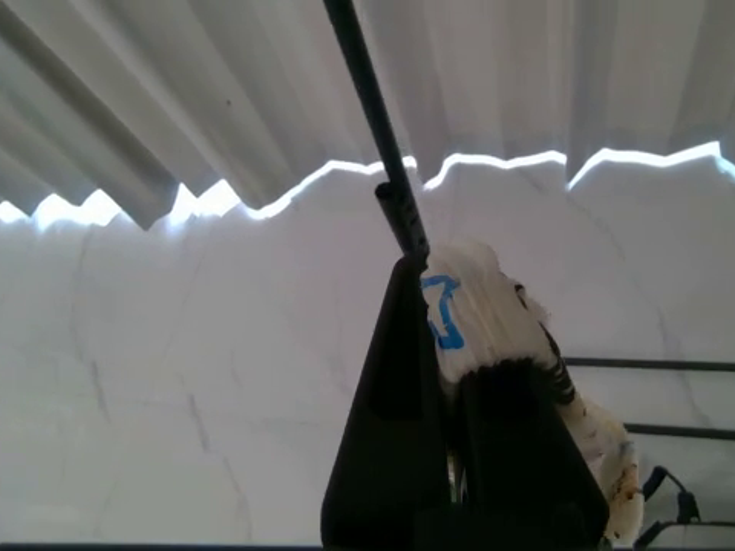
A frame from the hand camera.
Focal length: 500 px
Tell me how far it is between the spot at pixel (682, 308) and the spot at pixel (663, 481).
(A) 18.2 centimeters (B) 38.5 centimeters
B

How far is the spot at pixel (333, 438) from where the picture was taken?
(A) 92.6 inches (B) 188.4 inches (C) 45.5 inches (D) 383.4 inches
C

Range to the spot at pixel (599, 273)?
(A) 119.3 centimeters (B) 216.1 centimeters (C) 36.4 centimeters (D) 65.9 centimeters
A

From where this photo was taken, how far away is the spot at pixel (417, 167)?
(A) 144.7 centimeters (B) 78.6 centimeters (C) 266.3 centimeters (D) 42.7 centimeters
A

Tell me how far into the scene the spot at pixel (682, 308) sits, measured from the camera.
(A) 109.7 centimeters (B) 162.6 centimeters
A

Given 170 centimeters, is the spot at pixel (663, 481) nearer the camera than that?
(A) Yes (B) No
A

